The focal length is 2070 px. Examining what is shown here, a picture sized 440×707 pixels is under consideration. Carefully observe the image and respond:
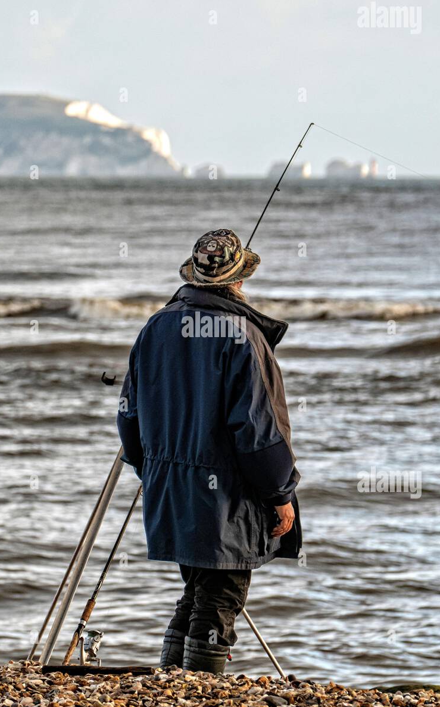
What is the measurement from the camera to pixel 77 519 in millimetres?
13848

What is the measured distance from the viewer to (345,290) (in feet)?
148

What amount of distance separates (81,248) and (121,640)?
193 ft

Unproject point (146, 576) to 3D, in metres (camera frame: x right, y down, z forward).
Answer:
(-0.43, 1.30, 12.09)

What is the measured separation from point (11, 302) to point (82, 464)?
25.7 meters

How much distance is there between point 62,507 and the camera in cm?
1439

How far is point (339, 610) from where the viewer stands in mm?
11087

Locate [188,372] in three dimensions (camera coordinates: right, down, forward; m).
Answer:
(-0.10, 0.06, 6.79)

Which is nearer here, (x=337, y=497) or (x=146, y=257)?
(x=337, y=497)

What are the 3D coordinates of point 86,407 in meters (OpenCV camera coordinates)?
(-1.40, 0.57, 21.62)

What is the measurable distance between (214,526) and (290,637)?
3.83 m

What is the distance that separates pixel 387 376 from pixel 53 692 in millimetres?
18785

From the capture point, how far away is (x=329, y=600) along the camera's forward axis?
11360mm

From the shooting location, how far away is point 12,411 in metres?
21.2

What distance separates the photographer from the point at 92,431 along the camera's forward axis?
19215 millimetres

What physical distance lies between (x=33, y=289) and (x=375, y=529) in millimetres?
34238

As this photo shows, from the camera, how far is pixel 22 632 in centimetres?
1058

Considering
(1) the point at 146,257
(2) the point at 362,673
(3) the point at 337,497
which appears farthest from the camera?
(1) the point at 146,257

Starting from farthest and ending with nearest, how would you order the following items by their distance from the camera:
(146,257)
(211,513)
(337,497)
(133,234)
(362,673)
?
(133,234) → (146,257) → (337,497) → (362,673) → (211,513)

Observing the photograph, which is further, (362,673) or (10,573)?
(10,573)

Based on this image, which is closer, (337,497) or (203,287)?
(203,287)

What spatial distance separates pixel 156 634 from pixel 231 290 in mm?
3946

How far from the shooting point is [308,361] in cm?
2796
